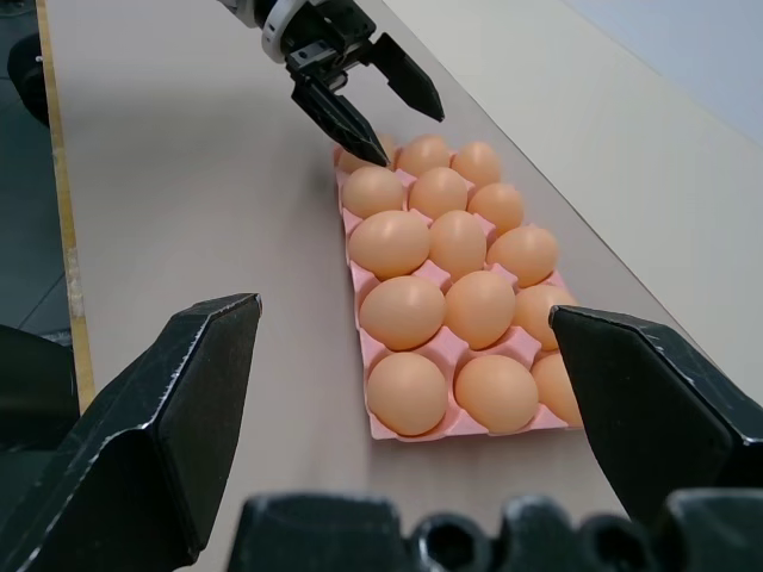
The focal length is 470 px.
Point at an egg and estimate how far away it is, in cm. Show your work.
Pixel: (407, 387)
Edges: (378, 364), (437, 423)
Span in pixels = √((437 − 378)² + (423 − 364)²) = 83 px
Actual span ≈ 4.0 cm
Distance = focal length × actual span ÷ span in pixels = 470 × 4.0 ÷ 83 = 22.7 cm
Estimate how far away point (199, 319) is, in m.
0.076
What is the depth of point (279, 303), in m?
0.291
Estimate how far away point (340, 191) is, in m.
0.337
